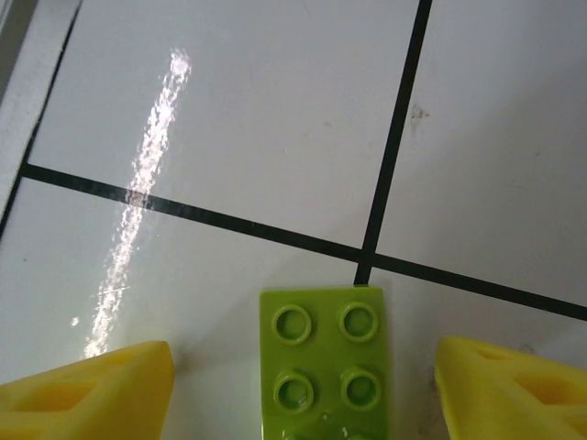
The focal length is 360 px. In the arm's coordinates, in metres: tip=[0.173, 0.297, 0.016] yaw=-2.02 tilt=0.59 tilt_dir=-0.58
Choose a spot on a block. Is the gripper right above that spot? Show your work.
Block: at (325, 364)
Where the gripper would land: (301, 357)
Offset right in the picture: about 0.005 m
Offset up in the picture: about -0.001 m
Picture right, in the arm's axes = (cos(yaw), sin(yaw)) = (cos(-2.02), sin(-2.02)) = (-0.434, -0.901)
Picture up, in the arm's axes = (-sin(yaw), cos(yaw)) = (0.901, -0.434)
Move = offset right * picture right + offset up * picture up = 0.005 * (-0.434, -0.901) + (-0.001) * (0.901, -0.434) = (-0.003, -0.004) m
Target = tip + move = (0.173, 0.297) + (-0.003, -0.004) = (0.170, 0.293) m
Length of the move = sqrt((-0.003)^2 + (-0.004)^2) = 0.005 m
Lined up (within 0.02 m)? 0.005 < 0.02, so yes
